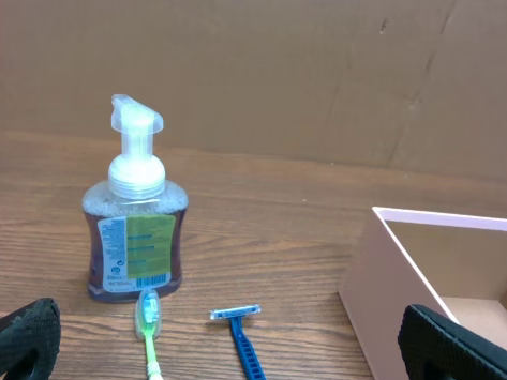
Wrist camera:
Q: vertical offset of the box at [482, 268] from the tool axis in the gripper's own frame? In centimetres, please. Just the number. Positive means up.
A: -14.7
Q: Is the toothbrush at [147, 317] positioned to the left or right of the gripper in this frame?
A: left
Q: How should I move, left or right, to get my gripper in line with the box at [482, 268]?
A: right
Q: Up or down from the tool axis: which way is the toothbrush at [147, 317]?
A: down
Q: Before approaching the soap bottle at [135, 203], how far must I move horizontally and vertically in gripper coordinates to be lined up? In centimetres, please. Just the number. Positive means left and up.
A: (7.2, -4.8)
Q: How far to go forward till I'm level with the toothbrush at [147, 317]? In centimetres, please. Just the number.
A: 13.3
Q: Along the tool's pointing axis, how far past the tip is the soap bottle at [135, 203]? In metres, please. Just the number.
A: 0.158
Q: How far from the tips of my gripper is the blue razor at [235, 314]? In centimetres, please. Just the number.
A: 21.1
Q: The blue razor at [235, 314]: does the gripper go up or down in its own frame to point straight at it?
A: down
